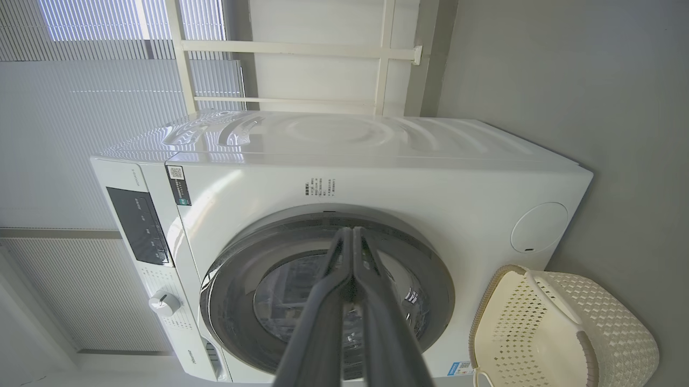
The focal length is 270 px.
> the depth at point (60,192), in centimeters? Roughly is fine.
~125 cm
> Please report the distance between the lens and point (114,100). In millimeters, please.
~1089 mm
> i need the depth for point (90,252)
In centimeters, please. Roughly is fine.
~139 cm
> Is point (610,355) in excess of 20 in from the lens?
nope
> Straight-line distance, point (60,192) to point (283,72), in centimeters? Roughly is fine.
~127 cm
